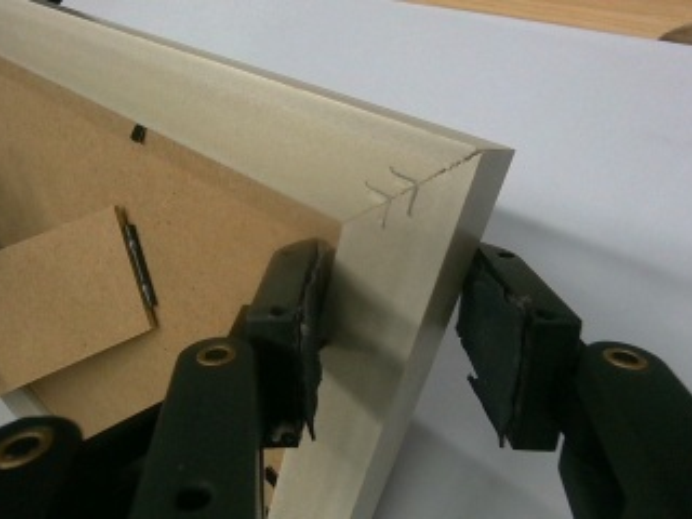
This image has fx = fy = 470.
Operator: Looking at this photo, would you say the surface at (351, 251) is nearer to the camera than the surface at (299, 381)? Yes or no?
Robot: No
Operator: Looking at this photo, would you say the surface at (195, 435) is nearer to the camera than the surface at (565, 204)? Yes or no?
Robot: Yes
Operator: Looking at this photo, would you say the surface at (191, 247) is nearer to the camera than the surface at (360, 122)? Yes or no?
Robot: No
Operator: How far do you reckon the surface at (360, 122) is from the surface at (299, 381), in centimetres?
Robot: 5.0 cm
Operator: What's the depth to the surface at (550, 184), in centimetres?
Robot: 22.7 cm
